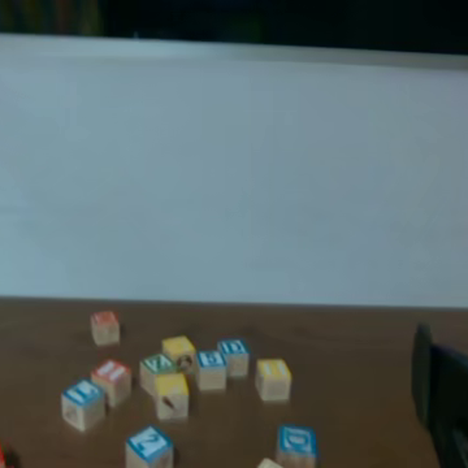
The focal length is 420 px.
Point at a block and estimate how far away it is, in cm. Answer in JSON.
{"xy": [147, 443], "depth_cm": 35.4}
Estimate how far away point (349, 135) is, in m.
0.59
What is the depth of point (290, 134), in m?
0.59
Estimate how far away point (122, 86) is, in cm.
56.6
